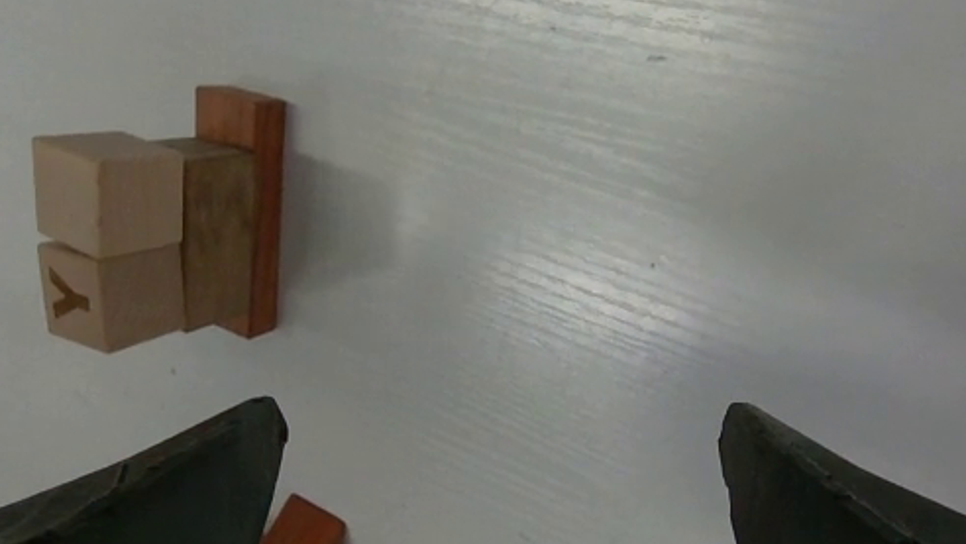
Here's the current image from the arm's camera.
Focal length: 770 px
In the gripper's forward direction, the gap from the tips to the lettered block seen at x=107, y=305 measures 6.9 centimetres.
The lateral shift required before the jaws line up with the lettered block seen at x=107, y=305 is 12.2 centimetres left.
